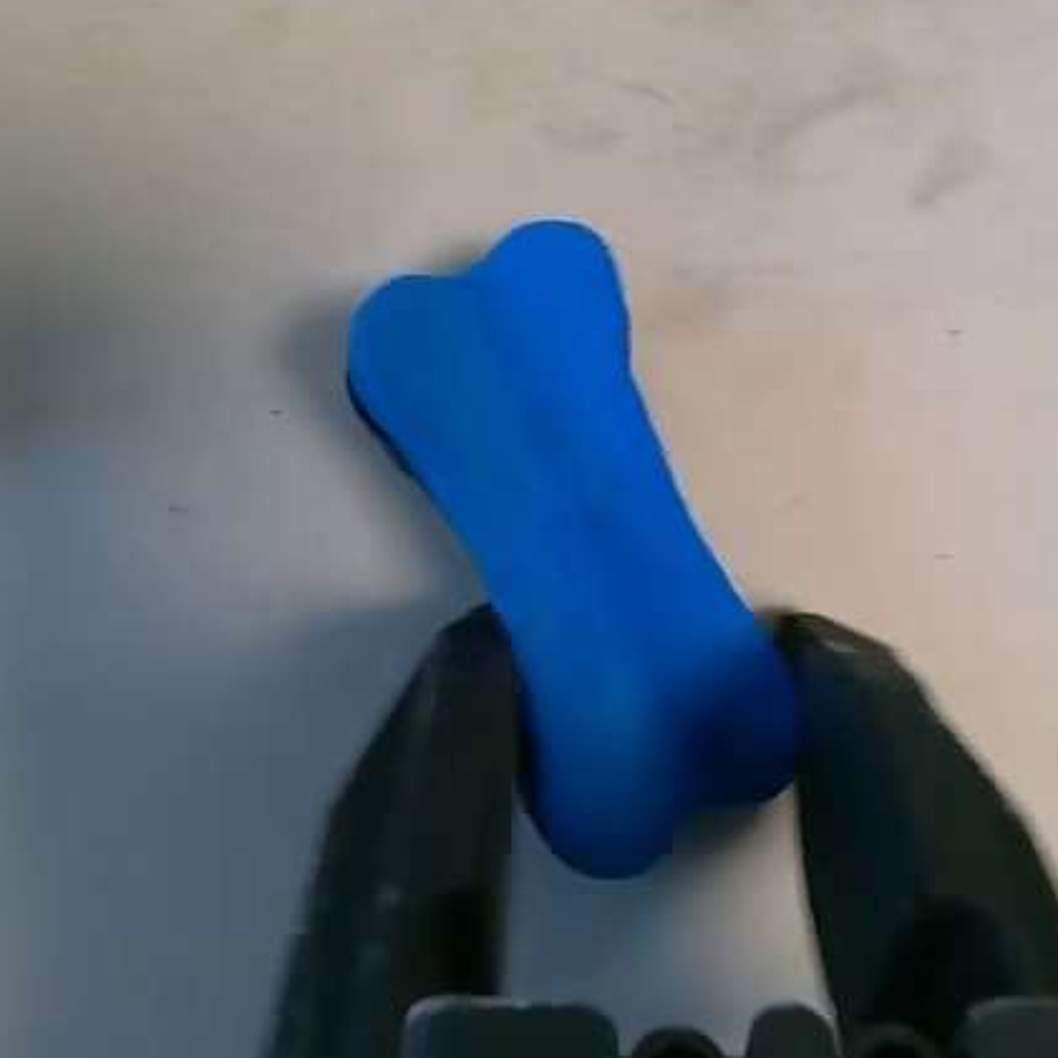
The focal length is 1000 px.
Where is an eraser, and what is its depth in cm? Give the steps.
Pixel: (573, 507)
Endpoints: (459, 273), (688, 814)
Size in pixels = sqrt((688 - 459)**2 + (814 - 273)**2) = 587 px
Real size ~ 7.0 cm
Distance from the camera = focal length * real size / size in pixels = 1000 * 7.0 / 587 = 11.9 cm
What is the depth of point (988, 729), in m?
0.136
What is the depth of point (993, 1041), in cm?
6.2
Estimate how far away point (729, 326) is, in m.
0.139
